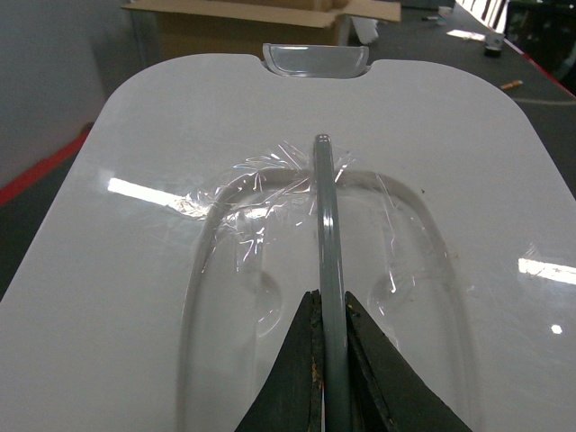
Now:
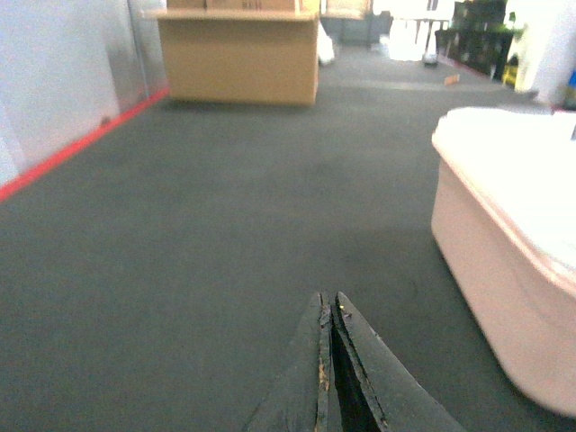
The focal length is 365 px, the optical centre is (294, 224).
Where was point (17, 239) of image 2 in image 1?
out of view
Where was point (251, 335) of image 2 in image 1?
out of view
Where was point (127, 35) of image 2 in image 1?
[122, 22]
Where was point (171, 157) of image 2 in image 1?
hidden
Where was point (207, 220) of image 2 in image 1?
hidden
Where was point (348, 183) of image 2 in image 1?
hidden
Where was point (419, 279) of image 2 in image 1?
out of view
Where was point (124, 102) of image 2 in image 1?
hidden
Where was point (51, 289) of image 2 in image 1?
out of view
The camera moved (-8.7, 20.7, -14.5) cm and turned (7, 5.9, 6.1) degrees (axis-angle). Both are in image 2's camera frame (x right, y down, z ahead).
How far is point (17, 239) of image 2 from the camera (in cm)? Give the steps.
Same point in image 1: out of view, so can't triangulate
Depth by eye ≈ 49.6 cm
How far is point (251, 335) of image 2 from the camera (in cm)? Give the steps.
Same point in image 1: out of view, so can't triangulate
Depth by eye ≈ 35.6 cm
